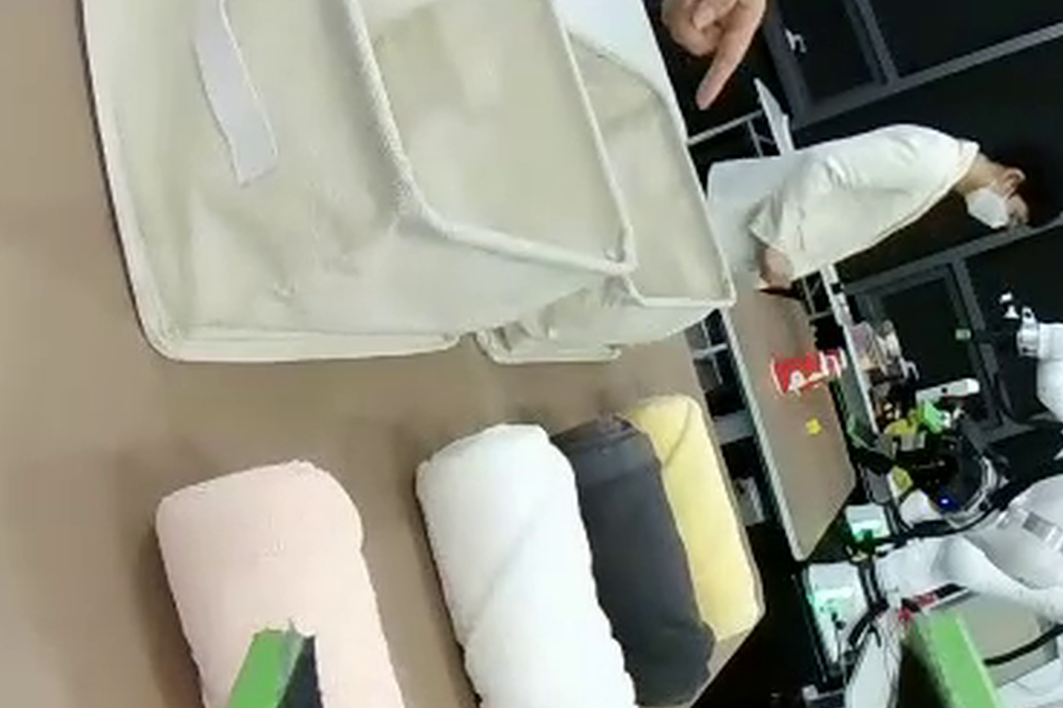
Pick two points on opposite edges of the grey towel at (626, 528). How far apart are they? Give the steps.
Real span ≈ 20.2 cm
Edges: (594, 424), (681, 699)
Apparent span = √((681 - 594)² + (699 - 424)²) = 288 px
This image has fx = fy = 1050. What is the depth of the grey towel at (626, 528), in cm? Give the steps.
Depth = focal length × real span / apparent span = 1050 × 20.2 / 288 = 73.6 cm
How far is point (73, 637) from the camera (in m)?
0.319
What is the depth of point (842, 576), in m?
2.068
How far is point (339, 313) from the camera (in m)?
0.439
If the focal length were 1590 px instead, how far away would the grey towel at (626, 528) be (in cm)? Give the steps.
Depth = focal length × real span / apparent span = 1590 × 20.2 / 288 = 111.5 cm
